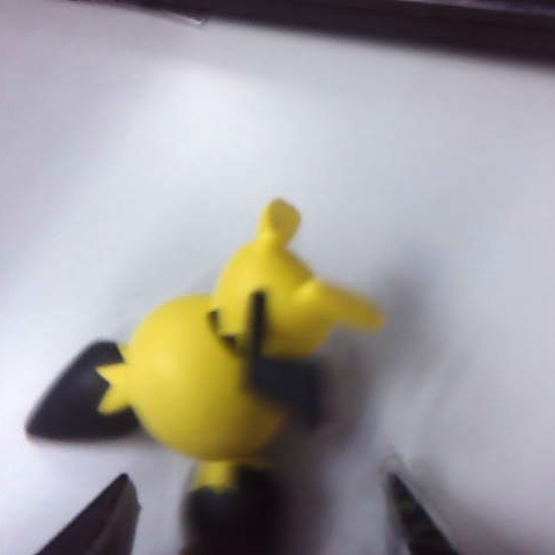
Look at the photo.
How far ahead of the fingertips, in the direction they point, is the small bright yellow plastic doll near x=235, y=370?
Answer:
6 millimetres
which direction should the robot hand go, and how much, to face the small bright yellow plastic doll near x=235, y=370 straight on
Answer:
left: 4 millimetres, up: 21 millimetres
